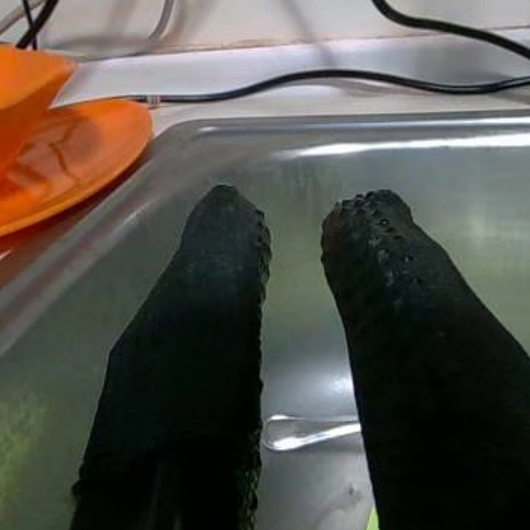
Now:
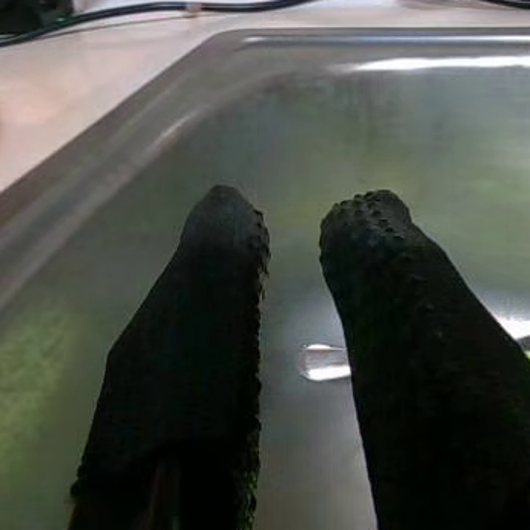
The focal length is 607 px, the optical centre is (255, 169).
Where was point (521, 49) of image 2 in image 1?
[446, 131]
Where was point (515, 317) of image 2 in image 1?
hidden
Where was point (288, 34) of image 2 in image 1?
[240, 123]
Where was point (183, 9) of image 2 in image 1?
[144, 102]
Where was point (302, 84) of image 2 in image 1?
[252, 169]
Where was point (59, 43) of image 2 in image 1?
hidden
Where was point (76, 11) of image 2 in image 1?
hidden
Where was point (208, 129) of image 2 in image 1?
[166, 214]
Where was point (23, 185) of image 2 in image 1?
out of view
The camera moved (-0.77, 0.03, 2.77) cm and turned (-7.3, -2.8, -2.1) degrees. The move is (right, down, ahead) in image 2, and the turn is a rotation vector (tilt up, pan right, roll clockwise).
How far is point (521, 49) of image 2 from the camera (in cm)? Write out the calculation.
Match in image 1: (446, 131)
Lens distortion: small
Without the rotation = (446, 131) rotated by (7.3, 2.8, 2.1) degrees = (485, 59)
Disparity in x = 485 - 521 = -36 px
Pixels from centre = 485 - 255 = 230 px
Depth = (focal length * move right - pixels from centre * move ahead) / disparity = (607 * (-0.77) - 230 * 2.77) / (-36) = (-467.39 - 637.1) / (-36) = -1104.49 / (-36) = 30.7 cm
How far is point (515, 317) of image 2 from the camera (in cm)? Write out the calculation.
Match in image 1: hidden, so can't triangulate
Depth by eye: about 34.3 cm
